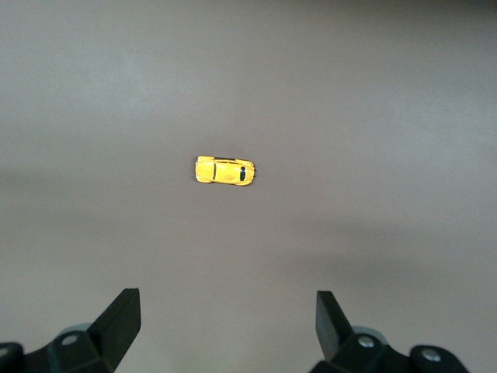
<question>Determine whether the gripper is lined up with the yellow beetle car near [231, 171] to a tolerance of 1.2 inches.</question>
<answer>No.</answer>
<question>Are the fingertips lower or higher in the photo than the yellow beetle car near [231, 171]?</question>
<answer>Lower.</answer>
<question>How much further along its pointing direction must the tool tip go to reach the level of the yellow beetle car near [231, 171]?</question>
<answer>370 millimetres.</answer>
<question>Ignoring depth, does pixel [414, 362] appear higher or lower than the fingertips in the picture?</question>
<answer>Lower.</answer>
